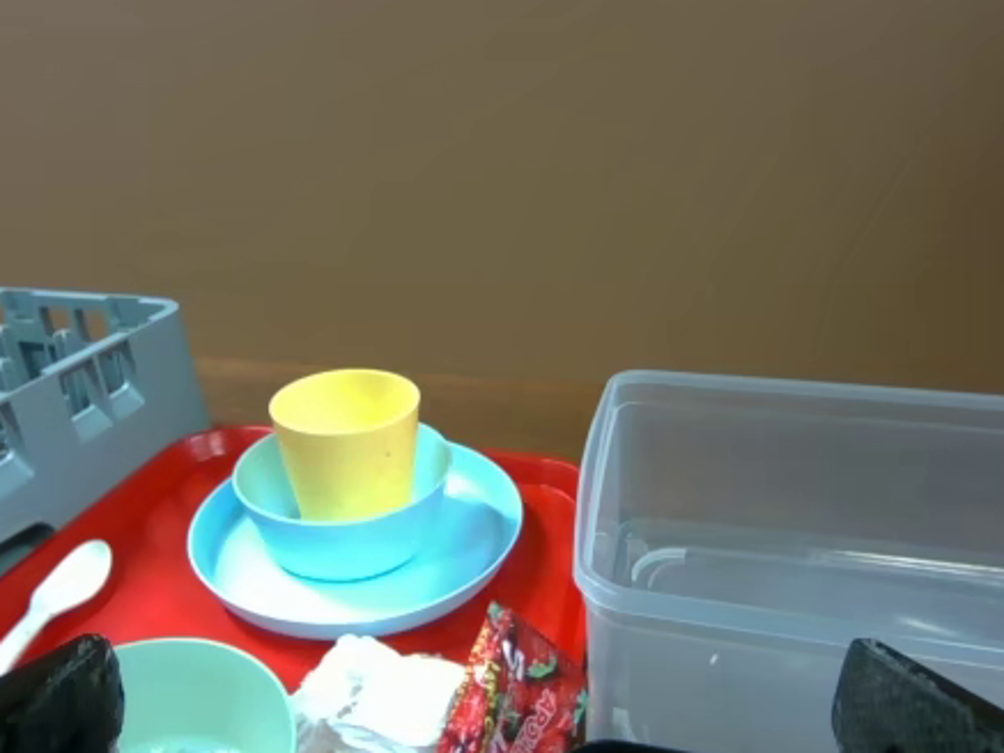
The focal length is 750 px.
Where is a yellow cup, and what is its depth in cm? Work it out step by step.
Pixel: (343, 412)
Edge pixels: (281, 445), (414, 445)
Apparent span = 414 - 281 = 133 px
True span ~ 6.5 cm
Distance = focal length * true span / apparent span = 750 * 6.5 / 133 = 36.7 cm
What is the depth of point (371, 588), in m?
0.383
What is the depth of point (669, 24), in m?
0.508
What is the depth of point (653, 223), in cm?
56.5
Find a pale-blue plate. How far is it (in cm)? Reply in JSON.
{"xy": [297, 607], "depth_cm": 37.2}
